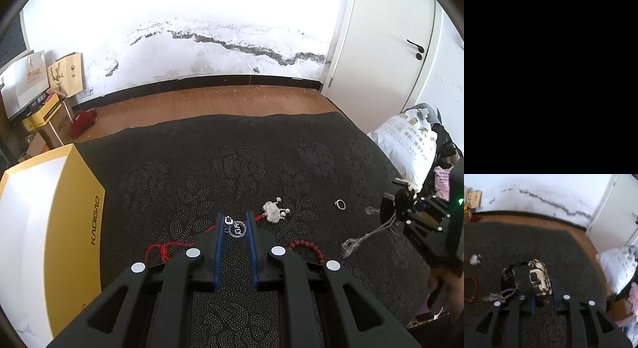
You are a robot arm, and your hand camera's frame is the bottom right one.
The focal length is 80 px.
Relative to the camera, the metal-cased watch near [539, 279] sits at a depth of 8.3 centimetres.
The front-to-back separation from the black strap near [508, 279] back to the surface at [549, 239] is 13.5 centimetres.
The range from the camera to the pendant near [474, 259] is 15.2 centimetres.
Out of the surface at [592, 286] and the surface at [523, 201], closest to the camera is the surface at [592, 286].
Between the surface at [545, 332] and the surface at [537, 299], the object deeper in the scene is the surface at [545, 332].
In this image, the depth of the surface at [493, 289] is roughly 13.4 centimetres.
